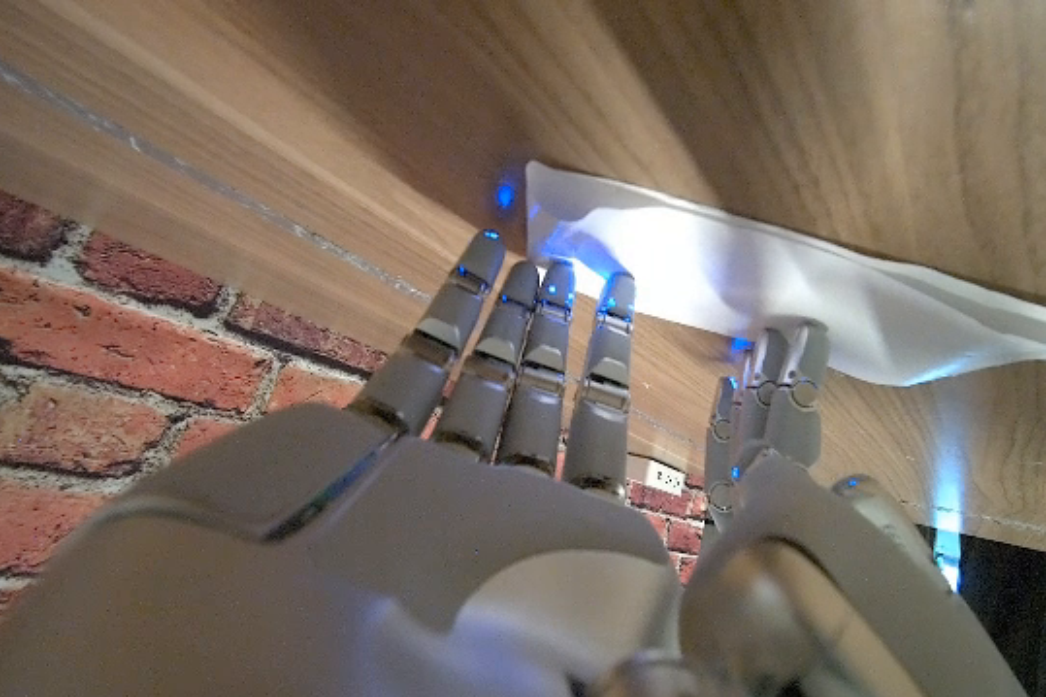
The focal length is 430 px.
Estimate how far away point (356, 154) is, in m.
0.151
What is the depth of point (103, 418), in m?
0.360
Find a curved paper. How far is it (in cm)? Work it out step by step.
Pixel: (827, 292)
Edges: (528, 221), (1025, 360)
Size in pixels = sqrt((1025 - 528)^2 + (360 - 221)^2) = 516 px
Physical size: about 17.7 cm
Distance = focal length * physical size / size in pixels = 430 * 17.7 / 516 = 14.8 cm
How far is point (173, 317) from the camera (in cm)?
39.0
